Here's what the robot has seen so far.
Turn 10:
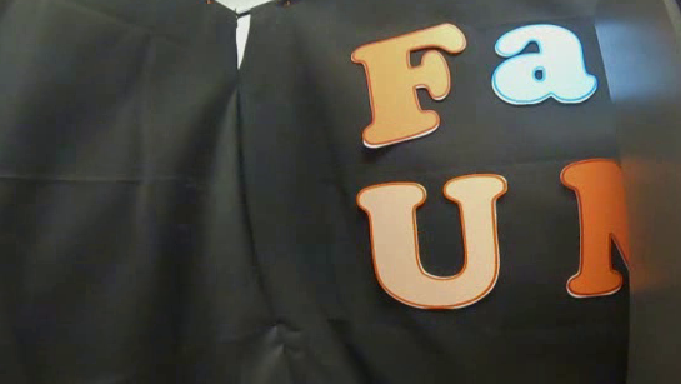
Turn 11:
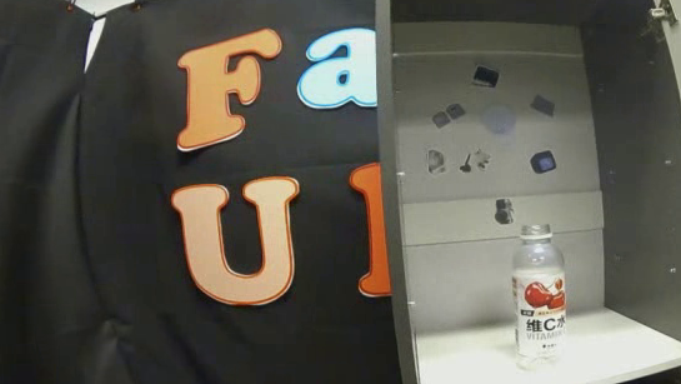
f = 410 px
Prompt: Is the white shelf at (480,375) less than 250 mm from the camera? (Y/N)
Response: N

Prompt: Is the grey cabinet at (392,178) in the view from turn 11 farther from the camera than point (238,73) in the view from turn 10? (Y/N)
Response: N

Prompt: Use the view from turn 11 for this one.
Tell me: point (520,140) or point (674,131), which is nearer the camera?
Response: point (674,131)

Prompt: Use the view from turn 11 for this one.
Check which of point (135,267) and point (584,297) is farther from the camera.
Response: point (135,267)

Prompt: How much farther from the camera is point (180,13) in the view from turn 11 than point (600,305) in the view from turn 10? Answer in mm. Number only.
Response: 326

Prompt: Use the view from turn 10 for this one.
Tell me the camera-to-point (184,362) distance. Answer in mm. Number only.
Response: 665

